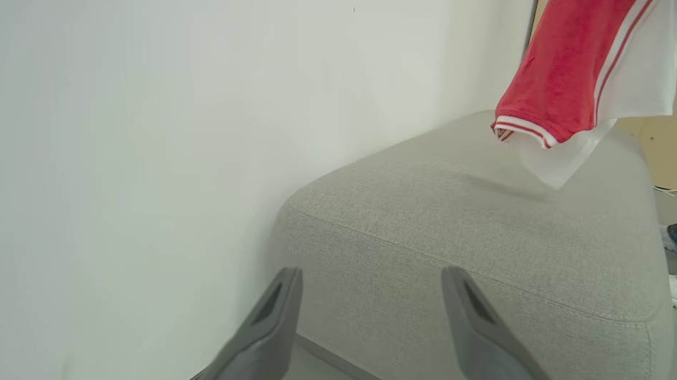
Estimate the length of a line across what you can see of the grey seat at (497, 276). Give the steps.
Physical size ~ 53.3 cm
Edge pixels: (266, 256), (668, 292)
Apparent size = sqrt((668 - 266)**2 + (292 - 256)**2) = 404 px
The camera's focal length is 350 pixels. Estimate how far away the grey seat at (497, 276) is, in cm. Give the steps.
Distance = focal length * physical size / apparent size = 350 * 53.3 / 404 = 46.2 cm
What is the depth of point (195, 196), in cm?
48.1
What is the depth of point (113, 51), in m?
0.35
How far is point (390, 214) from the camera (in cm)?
47.4
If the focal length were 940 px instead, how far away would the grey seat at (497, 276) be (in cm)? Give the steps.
Distance = focal length * physical size / apparent size = 940 * 53.3 / 404 = 124.0 cm
